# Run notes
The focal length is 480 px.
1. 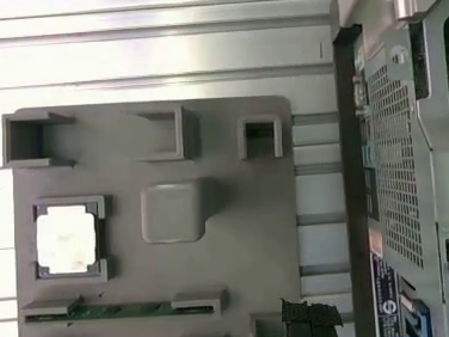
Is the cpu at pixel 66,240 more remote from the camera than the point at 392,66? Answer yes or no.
yes

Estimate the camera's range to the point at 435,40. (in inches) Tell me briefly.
Estimated at 8.4 inches.

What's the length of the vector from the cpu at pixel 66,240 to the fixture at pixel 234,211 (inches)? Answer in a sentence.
It's about 5.0 inches.

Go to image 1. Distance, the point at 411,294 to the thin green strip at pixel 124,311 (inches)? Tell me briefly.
About 8.4 inches, straight-line.

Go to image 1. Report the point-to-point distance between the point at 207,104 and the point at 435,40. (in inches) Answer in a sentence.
It's about 7.8 inches.

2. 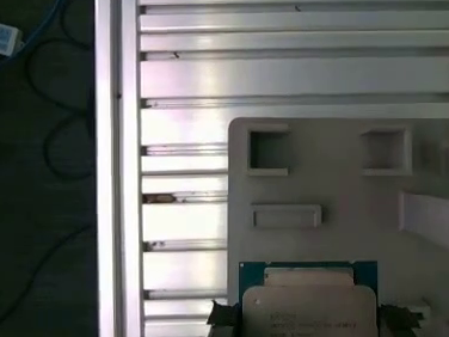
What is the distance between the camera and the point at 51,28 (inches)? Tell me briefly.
49.7 inches or so.

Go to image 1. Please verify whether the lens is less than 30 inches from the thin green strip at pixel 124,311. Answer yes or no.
yes

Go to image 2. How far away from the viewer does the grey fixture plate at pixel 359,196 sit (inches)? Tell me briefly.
Estimated at 15.1 inches.

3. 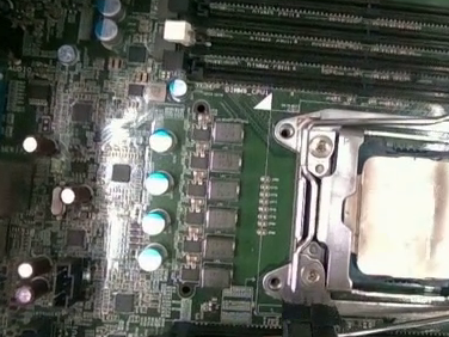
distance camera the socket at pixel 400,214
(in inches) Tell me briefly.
About 6.6 inches.

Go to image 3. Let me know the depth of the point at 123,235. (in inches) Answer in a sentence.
That's 7.1 inches.

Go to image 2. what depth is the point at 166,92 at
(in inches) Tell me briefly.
Somewhere near 15.9 inches.

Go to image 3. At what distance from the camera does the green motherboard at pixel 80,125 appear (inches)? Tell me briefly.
About 7.1 inches from the camera.

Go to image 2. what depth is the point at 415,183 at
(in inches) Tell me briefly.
14.9 inches from the camera.

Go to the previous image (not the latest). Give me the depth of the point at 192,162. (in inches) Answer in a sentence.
The depth is 15.9 inches.

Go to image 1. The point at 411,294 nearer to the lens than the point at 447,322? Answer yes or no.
no

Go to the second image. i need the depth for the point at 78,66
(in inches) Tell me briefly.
Roughly 49.4 inches.

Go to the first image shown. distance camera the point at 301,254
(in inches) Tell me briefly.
Looks like 14.7 inches.

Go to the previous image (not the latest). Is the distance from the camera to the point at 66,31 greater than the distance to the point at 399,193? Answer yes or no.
yes

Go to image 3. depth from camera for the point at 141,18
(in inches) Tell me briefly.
Roughly 7.1 inches from the viewpoint.

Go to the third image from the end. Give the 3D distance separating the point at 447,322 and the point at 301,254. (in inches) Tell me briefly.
~7.0 inches

